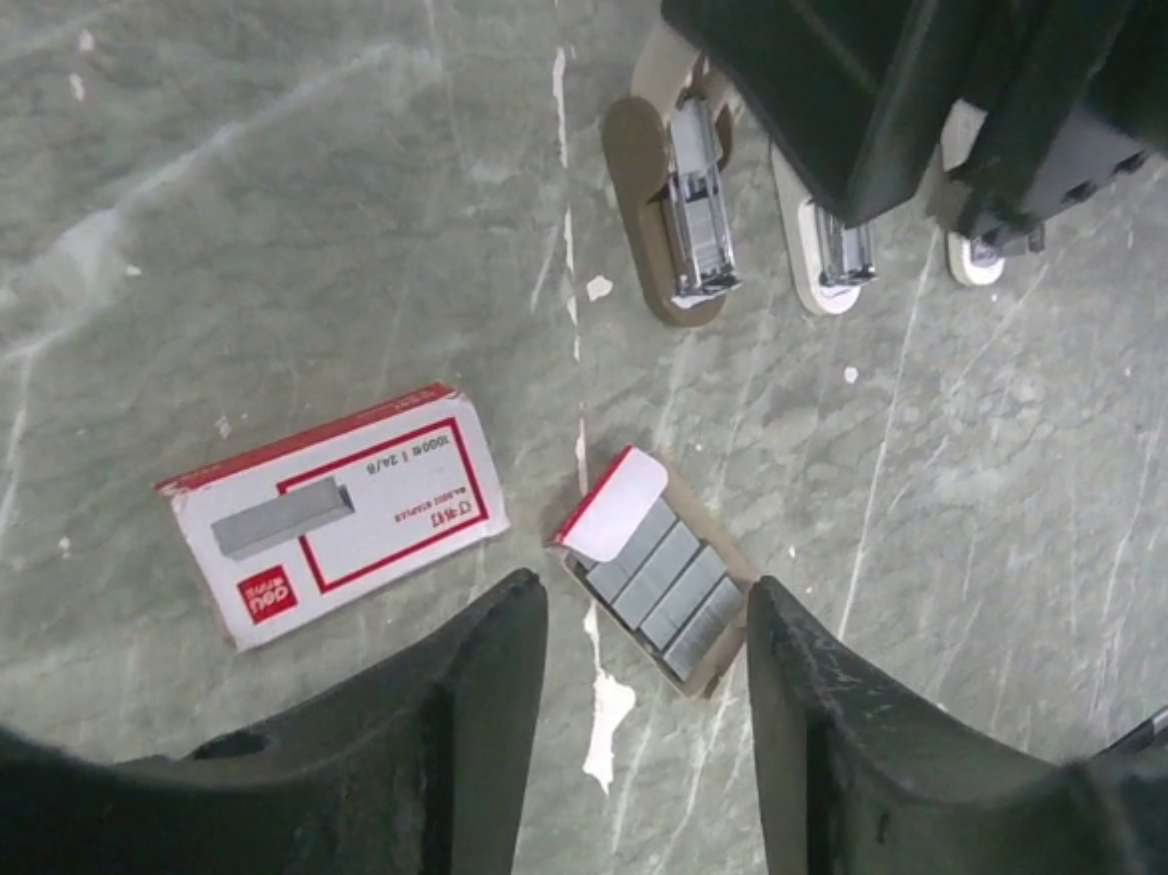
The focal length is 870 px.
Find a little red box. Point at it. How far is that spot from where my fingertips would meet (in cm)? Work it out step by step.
Where the fingertips would meet: at (643, 586), depth ≈ 14.9 cm
Little red box: at (330, 510), depth ≈ 19.0 cm
Ahead = object depth − fingertip depth = 19.0 − 14.9 = 4.1 cm
Right of the fingertips ≈ -7.1 cm
Down from the fingertips ≈ -1.2 cm
Distance = √(ahead² + right² + down²) = √(4.1² + (-7.1)² + (-1.2)²) = 8.3 cm
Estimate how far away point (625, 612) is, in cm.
25.6
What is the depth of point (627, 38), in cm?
24.3
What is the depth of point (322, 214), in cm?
19.8
